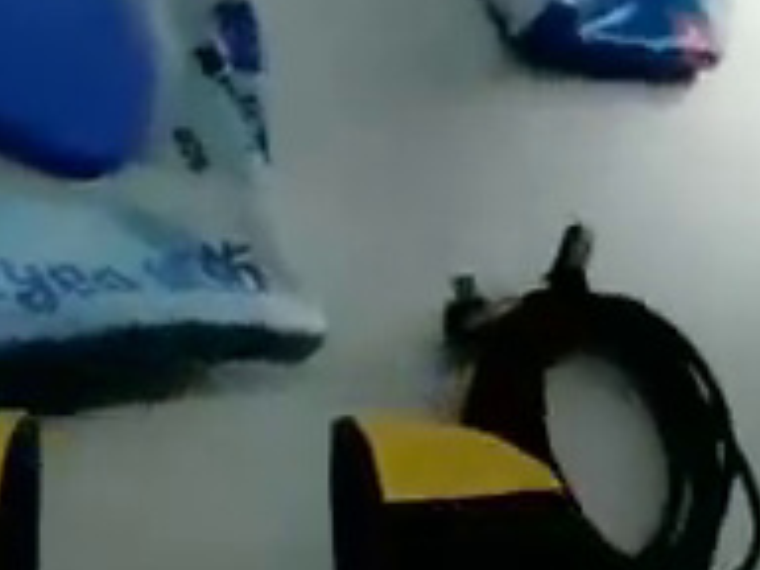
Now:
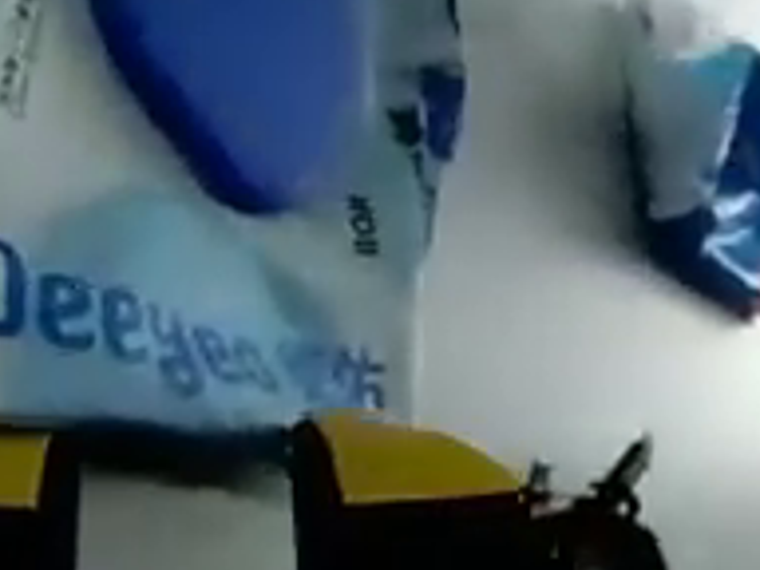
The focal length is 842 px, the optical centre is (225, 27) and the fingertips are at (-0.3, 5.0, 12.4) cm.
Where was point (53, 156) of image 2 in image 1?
out of view
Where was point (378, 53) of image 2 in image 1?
[168, 14]
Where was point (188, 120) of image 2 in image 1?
[11, 132]
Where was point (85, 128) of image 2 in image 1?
out of view
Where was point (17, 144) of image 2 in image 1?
out of view
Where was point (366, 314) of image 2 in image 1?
[218, 214]
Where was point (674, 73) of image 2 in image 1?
out of view
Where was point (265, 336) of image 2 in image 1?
[128, 260]
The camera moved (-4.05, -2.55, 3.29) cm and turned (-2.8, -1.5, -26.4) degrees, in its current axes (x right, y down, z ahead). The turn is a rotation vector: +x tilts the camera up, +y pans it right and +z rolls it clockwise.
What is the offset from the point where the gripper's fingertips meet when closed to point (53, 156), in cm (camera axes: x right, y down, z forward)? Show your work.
Match in image 1: out of view, so can't triangulate
Depth ~ 13.5 cm
Right of the camera = (x - centre x) * depth / focal length = (53 - 225) * 13.5 / 842 = -2.8 cm
Down from the camera = (y - centre y) * depth / focal length = (156 - 27) * 13.5 / 842 = 2.1 cm
Offset = (right, down, depth) - fingertips = (-2.8, 2.1, 13.5) - (-0.3, 5.0, 12.4) = (-2.5, -2.9, 1.1) cm
Would the fingertips close on that exact spot? no
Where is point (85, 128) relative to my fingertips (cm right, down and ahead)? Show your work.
Match in image 1: out of view, so can't triangulate
Depth ~ 14.2 cm
Right of the camera = (x - centre x) * depth / focal length = (85 - 225) * 14.2 / 842 = -2.4 cm
Down from the camera = (y - centre y) * depth / focal length = (128 - 27) * 14.2 / 842 = 1.7 cm
Offset = (right, down, depth) - fingertips = (-2.4, 1.7, 14.2) - (-0.3, 5.0, 12.4) = (-2.1, -3.3, 1.8) cm
Would the fingertips close on that exact spot? no
